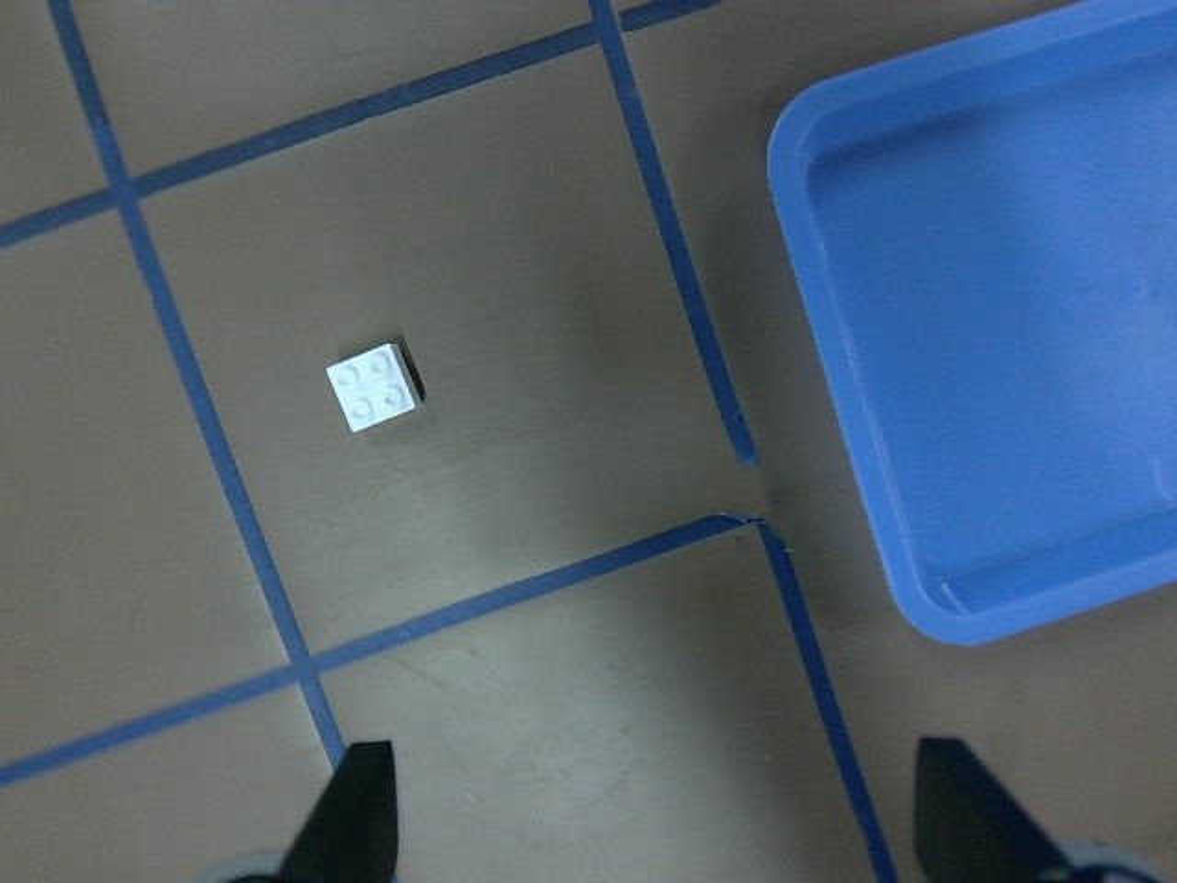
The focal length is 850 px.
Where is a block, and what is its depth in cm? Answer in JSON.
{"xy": [376, 390], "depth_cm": 39.9}
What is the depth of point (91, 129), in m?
0.40
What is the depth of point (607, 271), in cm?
40.8
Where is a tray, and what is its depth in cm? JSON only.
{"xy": [957, 619], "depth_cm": 39.0}
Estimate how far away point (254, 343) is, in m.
0.41
